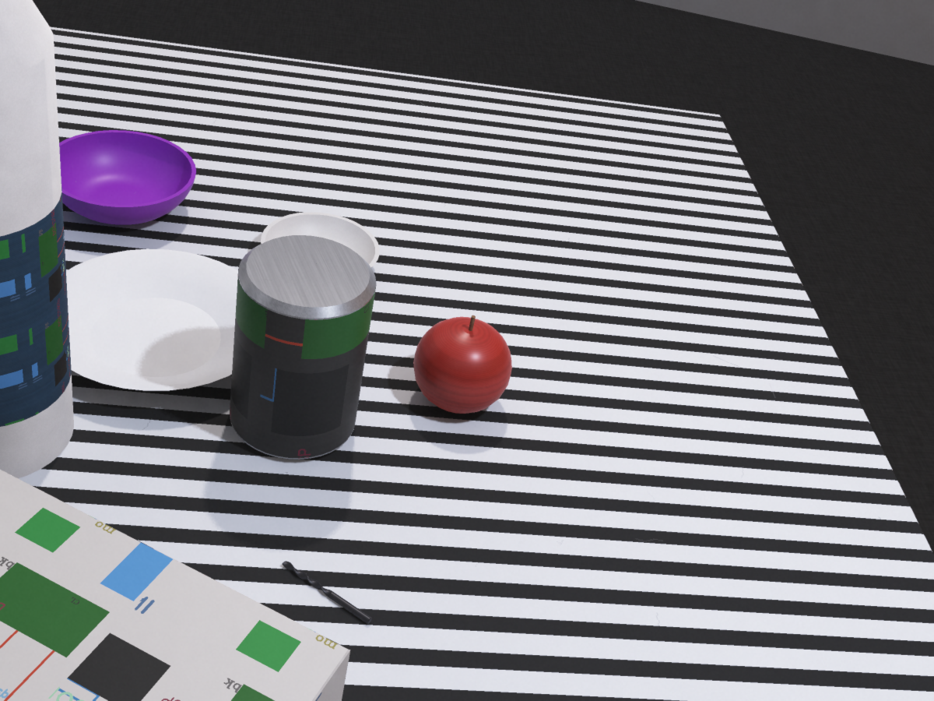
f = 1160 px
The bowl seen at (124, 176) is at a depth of 85.1cm.
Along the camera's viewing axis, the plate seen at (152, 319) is 73.3cm out.
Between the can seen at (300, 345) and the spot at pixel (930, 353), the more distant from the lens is the spot at pixel (930, 353).
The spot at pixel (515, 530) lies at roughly 65.1cm from the camera.
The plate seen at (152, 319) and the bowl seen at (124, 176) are 16.9cm apart.
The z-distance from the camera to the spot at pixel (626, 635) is 60.7cm.
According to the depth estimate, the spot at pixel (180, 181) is 83.9cm from the camera.
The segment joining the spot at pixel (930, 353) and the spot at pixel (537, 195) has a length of 165.9cm.
